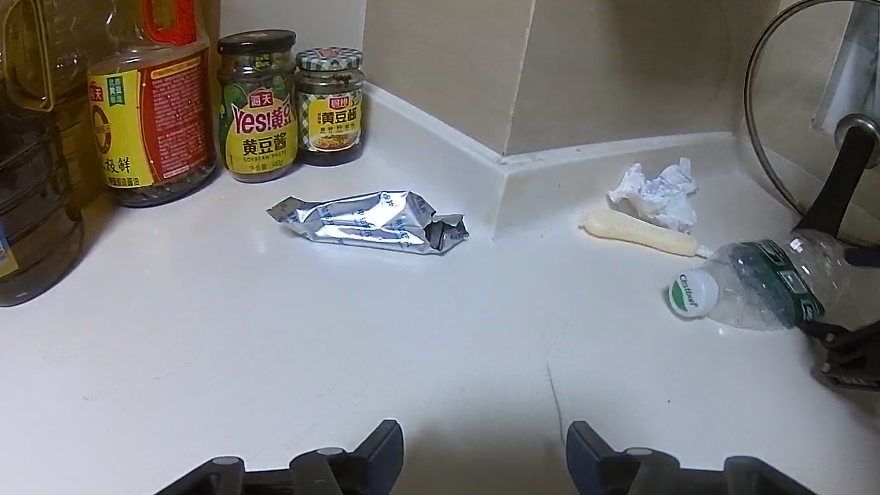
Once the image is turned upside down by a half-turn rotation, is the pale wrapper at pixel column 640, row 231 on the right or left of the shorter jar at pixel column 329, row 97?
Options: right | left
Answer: left
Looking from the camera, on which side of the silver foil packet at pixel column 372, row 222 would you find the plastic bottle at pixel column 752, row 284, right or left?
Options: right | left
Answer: right
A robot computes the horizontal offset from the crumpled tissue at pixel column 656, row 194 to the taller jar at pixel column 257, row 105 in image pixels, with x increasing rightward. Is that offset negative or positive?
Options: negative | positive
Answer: negative
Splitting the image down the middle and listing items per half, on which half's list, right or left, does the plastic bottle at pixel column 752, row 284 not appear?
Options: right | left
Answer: left
